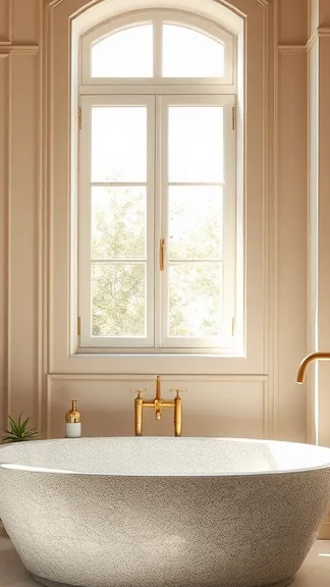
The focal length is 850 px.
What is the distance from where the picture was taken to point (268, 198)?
3.92 m

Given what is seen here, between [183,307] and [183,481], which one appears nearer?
[183,481]

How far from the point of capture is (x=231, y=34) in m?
4.16

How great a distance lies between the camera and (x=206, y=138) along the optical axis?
4.11m

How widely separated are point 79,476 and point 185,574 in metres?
0.48

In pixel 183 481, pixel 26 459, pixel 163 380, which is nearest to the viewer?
pixel 183 481

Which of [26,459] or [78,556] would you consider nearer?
[78,556]

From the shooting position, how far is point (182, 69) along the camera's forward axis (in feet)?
13.7

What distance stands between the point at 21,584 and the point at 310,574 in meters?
1.05

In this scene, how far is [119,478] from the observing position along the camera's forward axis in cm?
260

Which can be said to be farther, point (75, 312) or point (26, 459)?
point (75, 312)

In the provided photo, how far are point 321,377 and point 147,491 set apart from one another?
1.28 m

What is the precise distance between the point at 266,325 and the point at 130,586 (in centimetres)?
153

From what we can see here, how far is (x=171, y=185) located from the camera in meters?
4.07

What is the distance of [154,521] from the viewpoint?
2.63 metres

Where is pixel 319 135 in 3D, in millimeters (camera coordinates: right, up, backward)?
(660, 675, -3713)

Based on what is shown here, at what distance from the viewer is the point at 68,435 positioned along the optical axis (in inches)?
146

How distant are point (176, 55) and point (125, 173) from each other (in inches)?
24.6

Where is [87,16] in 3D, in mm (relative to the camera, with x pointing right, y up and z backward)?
(-367, 1293, -4070)

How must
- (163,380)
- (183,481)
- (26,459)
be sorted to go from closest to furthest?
(183,481) → (26,459) → (163,380)

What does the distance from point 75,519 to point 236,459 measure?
1036 millimetres

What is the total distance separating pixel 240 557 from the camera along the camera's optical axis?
8.89 feet

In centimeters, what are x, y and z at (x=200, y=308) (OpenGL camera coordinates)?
(17, -7, -406)
